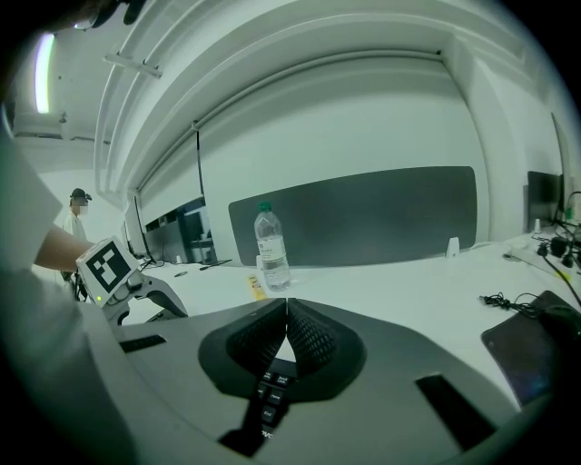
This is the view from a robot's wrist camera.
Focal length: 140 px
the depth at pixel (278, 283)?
0.318 meters from the camera.
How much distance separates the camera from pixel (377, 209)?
About 0.307 meters.
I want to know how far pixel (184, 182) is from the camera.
It's 0.946 meters away.
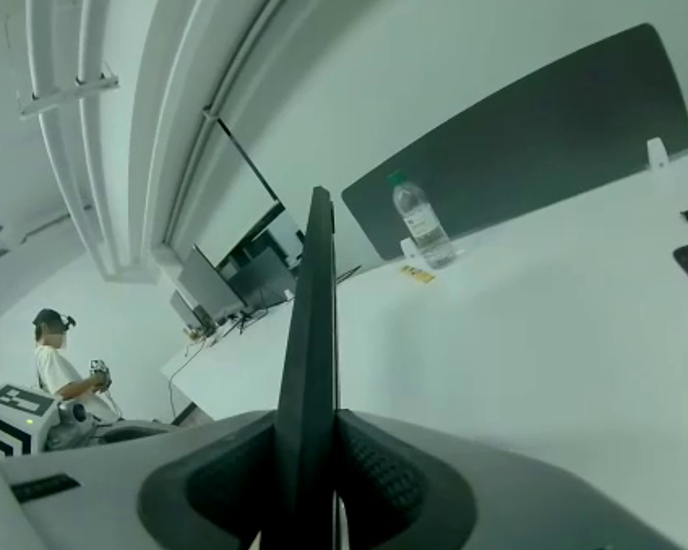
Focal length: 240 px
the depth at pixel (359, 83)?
0.704 meters from the camera.
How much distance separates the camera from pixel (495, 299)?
About 0.332 meters.
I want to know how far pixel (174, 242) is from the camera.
It's 2.125 meters away.
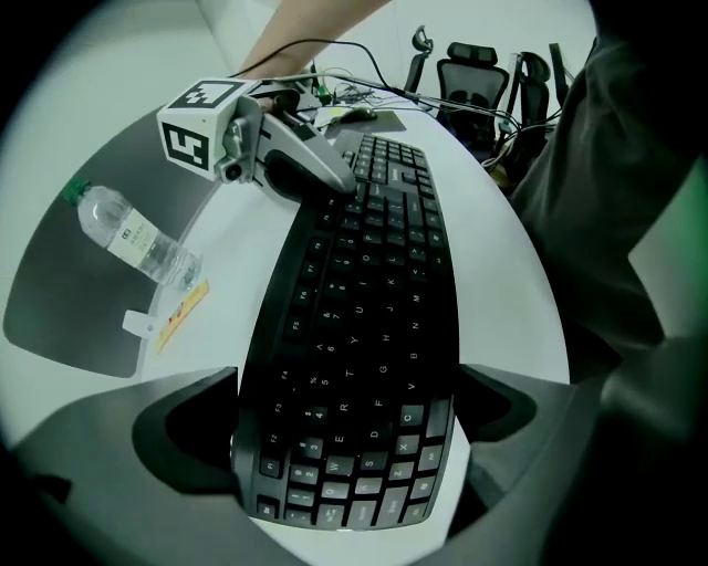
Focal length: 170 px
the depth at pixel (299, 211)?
0.129 meters from the camera.
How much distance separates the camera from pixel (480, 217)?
About 0.167 meters.
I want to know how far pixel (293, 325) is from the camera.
It's 0.103 meters away.
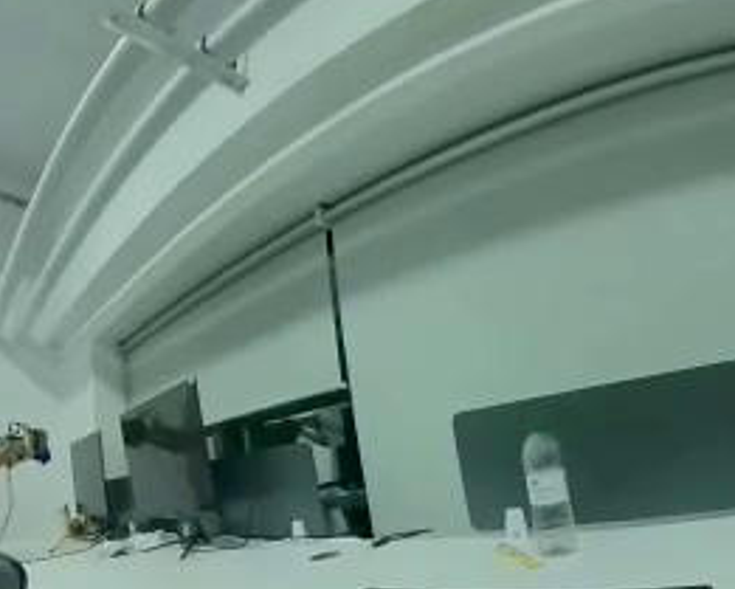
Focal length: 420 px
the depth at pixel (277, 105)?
1.367 meters from the camera.
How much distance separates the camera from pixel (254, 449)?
About 1.615 meters.
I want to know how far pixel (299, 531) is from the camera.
It's 0.986 meters away.
